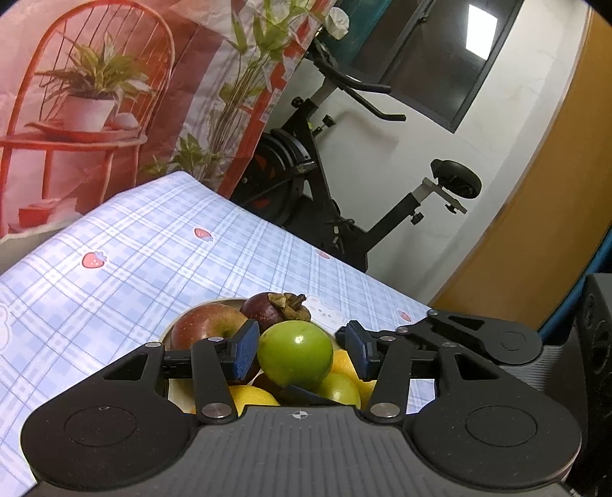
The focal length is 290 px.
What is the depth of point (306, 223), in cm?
120.2
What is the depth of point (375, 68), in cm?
125.9
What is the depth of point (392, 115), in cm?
110.8
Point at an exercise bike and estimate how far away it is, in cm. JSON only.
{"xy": [285, 159], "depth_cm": 113.5}
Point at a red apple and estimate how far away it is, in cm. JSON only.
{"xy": [209, 320], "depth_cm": 17.1}
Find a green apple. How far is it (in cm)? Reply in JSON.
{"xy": [296, 351], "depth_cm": 14.3}
